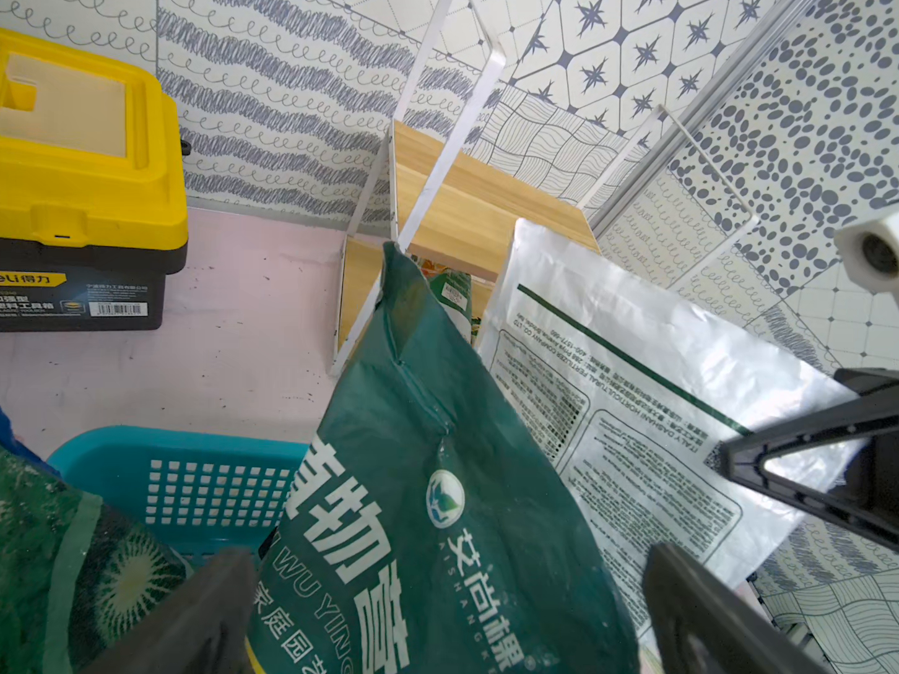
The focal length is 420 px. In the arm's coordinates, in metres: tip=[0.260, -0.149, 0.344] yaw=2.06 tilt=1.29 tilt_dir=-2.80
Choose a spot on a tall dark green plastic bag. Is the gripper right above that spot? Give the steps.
Tall dark green plastic bag: pixel (428, 461)
Going straight down, the gripper lands at: (322, 662)
Error right in the picture ≈ 0.010 m
Error up in the picture ≈ 0.048 m
Picture right, in the arm's axes = (cos(yaw), sin(yaw)) = (cos(2.06), sin(2.06)) = (-0.470, 0.883)
Picture up, in the arm's axes = (-sin(yaw), cos(yaw)) = (-0.883, -0.470)
Move = error right × picture right + error up × picture up = 0.010 × (-0.470, 0.883) + 0.048 × (-0.883, -0.470) = (-0.047, -0.014) m
Target = tip + move = (0.260, -0.149) + (-0.047, -0.014) = (0.213, -0.163) m
Distance to move = √((-0.047)² + (-0.014)²) = 0.049 m
Lined up (within 0.02 m)? 0.049 ≥ 0.02, so no
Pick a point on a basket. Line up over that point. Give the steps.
Basket: pixel (106, 452)
Going straight down, the gripper lands at: (322, 662)
Error right in the picture ≈ -0.138 m
Error up in the picture ≈ 0.107 m
Picture right, in the arm's axes = (cos(yaw), sin(yaw)) = (cos(2.06), sin(2.06)) = (-0.470, 0.883)
Picture up, in the arm's axes = (-sin(yaw), cos(yaw)) = (-0.883, -0.470)
Move = error right × picture right + error up × picture up = -0.138 × (-0.470, 0.883) + 0.107 × (-0.883, -0.470) = (-0.030, -0.172) m
Target = tip + move = (0.260, -0.149) + (-0.030, -0.172) = (0.230, -0.321) m
Distance to move = √((-0.030)² + (-0.172)²) = 0.175 m
Already lined up (within 0.02 m)? 0.175 ≥ 0.02, so no
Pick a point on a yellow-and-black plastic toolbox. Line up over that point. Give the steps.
Yellow-and-black plastic toolbox: pixel (23, 184)
Going straight down, the gripper lands at: (322, 662)
Error right in the picture ≈ -0.239 m
Error up in the picture ≈ 0.226 m
Picture right, in the arm's axes = (cos(yaw), sin(yaw)) = (cos(2.06), sin(2.06)) = (-0.470, 0.883)
Picture up, in the arm's axes = (-sin(yaw), cos(yaw)) = (-0.883, -0.470)
Move = error right × picture right + error up × picture up = -0.239 × (-0.470, 0.883) + 0.226 × (-0.883, -0.470) = (-0.087, -0.317) m
Target = tip + move = (0.260, -0.149) + (-0.087, -0.317) = (0.173, -0.466) m
Distance to move = √((-0.087)² + (-0.317)²) = 0.329 m
Already lined up (within 0.02 m)? 0.329 ≥ 0.02, so no
